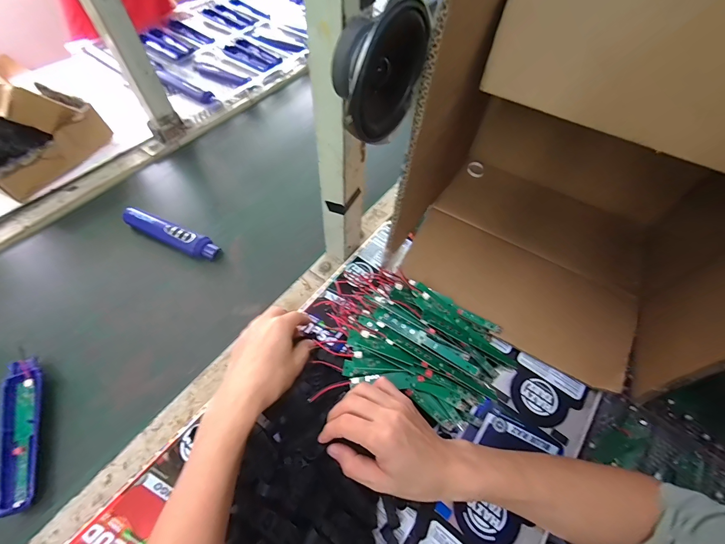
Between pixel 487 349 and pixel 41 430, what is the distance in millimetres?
545

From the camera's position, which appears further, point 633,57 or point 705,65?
point 633,57

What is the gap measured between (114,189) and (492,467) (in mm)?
743

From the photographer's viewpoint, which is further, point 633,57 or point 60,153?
point 60,153

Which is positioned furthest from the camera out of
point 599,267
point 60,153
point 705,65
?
point 599,267

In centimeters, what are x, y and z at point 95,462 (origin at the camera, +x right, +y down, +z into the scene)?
(-32.3, 23.1, 40.1)

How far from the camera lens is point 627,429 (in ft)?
2.226

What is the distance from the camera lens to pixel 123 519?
13.20 inches

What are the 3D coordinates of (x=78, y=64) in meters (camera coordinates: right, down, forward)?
(-0.664, -0.487, 0.775)

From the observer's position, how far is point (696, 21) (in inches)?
9.63

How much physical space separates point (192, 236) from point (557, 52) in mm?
517

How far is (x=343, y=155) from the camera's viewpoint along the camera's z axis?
0.349 meters

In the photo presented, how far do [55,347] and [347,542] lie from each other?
430 mm

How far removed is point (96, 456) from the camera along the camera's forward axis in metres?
0.402

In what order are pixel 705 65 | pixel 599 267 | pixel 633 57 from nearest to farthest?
pixel 705 65 → pixel 633 57 → pixel 599 267

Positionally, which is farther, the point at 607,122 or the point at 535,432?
the point at 535,432

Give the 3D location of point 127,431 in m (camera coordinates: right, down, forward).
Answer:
(-0.303, 0.205, 0.426)

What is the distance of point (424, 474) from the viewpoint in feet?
1.000

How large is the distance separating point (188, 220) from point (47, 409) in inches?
15.65

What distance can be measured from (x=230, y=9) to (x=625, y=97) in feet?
3.401

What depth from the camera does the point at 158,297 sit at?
19.22 inches

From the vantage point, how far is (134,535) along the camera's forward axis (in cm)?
33.1

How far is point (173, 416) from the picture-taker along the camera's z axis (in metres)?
0.402
